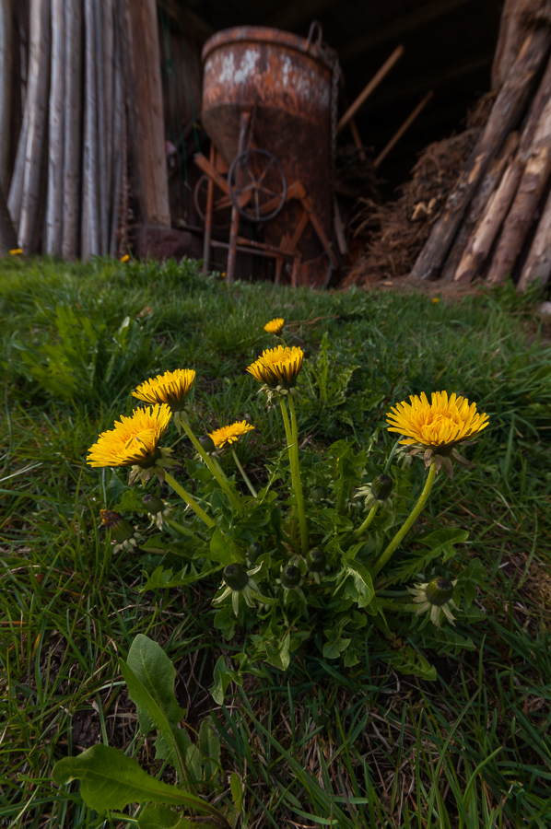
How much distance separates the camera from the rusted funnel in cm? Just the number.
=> 290
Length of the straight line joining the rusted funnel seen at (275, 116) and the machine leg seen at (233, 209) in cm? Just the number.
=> 65
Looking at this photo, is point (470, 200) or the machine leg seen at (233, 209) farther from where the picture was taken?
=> machine leg seen at (233, 209)
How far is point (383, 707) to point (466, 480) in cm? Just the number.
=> 55
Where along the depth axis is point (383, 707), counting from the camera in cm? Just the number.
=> 88
